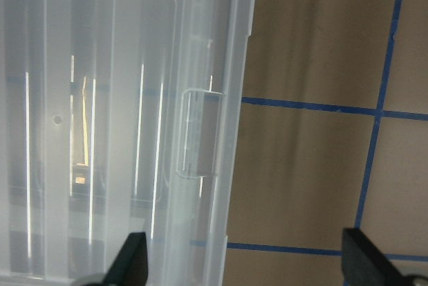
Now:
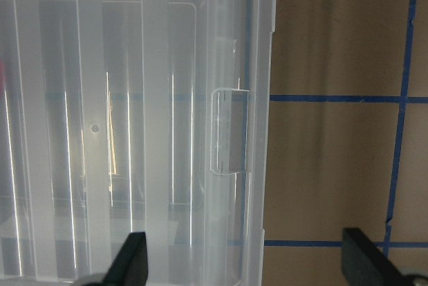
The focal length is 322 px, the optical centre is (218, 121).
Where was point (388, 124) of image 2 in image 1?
[362, 136]
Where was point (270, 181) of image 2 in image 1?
[238, 184]
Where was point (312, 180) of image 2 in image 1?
[281, 186]
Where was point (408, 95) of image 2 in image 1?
[383, 108]
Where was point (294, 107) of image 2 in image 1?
[268, 111]
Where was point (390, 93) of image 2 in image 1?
[366, 105]
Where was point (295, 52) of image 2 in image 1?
[274, 55]
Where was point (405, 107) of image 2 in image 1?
[380, 120]
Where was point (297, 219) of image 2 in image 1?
[263, 224]
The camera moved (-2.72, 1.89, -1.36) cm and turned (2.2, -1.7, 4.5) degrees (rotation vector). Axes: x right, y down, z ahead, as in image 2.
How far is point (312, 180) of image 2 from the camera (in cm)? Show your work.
Match in image 1: (281, 186)
Lens distortion: small
With the camera's turn undone = (281, 186) rotated by (-2.2, 1.7, -4.5) degrees = (297, 194)
Shift in x = 297 - 312 = -15 px
Pixels from centre = 297 - 218 = 79 px
Depth = (focal length * move right - pixels from centre * move ahead) / shift = (322 * (-2.72) - 79 * (-1.36)) / (-15) = (-875.84 - (-107.44)) / (-15) = -768.4 / (-15) = 51.2 cm
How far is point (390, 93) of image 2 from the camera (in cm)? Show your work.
Match in image 1: (366, 105)
Lens distortion: small
With the camera's turn undone = (366, 105) rotated by (-2.2, 1.7, -4.5) degrees = (376, 105)
Shift in x = 376 - 390 = -14 px
Pixels from centre = 376 - 218 = 158 px
Depth = (focal length * move right - pixels from centre * move ahead) / shift = (322 * (-2.72) - 158 * (-1.36)) / (-14) = (-875.84 - (-214.88)) / (-14) = -660.96 / (-14) = 47.2 cm
